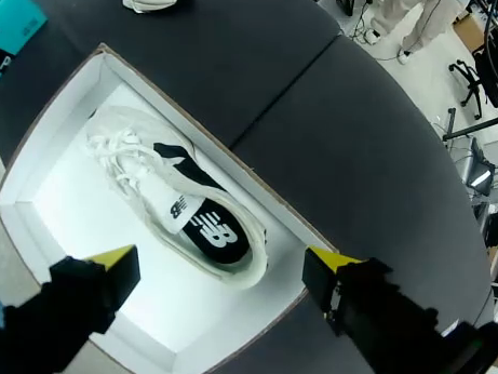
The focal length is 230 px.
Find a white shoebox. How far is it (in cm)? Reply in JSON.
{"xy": [182, 323], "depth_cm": 28.9}
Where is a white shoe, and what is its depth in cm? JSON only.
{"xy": [371, 35], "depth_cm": 112.2}
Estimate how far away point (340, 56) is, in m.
0.336
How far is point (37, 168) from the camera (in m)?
0.280
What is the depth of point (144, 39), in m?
0.340
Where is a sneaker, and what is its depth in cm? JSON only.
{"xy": [145, 158], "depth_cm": 23.2}
